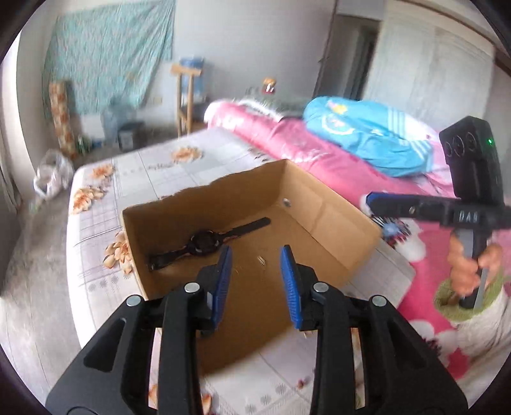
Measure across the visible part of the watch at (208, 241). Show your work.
True size ~ 4.4 cm
Endpoints: (204, 229), (213, 253)
Size in pixels = sqrt((213 - 204)**2 + (253 - 229)**2) = 26 px
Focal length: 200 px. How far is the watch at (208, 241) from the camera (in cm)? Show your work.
Depth = focal length * true size / size in pixels = 200 * 4.4 / 26 = 33.8 cm
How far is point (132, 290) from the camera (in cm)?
23.7
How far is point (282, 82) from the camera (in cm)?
222.9
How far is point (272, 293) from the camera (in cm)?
27.7
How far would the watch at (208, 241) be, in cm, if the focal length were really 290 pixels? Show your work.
Depth = focal length * true size / size in pixels = 290 * 4.4 / 26 = 49.1 cm
